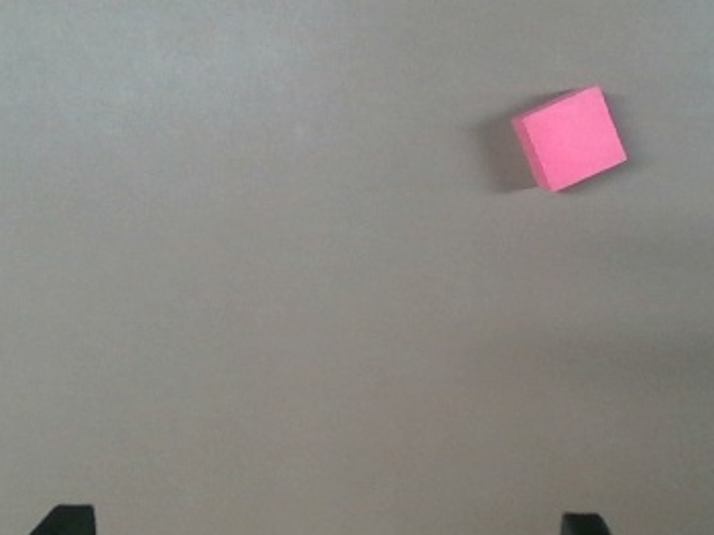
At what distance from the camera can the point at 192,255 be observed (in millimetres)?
665

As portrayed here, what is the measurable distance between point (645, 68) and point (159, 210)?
0.41m

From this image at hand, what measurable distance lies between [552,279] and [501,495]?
0.19 m

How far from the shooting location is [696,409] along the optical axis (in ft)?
2.15

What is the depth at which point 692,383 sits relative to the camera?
65.3cm

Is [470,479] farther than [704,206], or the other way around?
[470,479]

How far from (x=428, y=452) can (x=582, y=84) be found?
1.090 ft

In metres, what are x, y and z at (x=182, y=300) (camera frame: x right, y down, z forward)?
(-0.148, 0.027, 0.672)

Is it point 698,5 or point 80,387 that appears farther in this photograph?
point 80,387

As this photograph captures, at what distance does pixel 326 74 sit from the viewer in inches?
24.90

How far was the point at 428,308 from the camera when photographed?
0.66 metres

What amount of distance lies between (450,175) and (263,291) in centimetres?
18.3

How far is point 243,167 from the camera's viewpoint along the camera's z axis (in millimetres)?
650

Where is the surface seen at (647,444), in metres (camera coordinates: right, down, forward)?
(0.248, 0.151, 0.664)

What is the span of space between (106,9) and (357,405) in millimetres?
386

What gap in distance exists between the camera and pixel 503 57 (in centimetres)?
62.1

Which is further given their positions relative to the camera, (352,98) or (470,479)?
(470,479)

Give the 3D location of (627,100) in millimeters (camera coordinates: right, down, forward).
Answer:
(215, -133, 619)

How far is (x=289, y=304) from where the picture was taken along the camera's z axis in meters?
0.67

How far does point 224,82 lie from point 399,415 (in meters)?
0.31

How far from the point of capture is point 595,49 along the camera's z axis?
0.61 meters
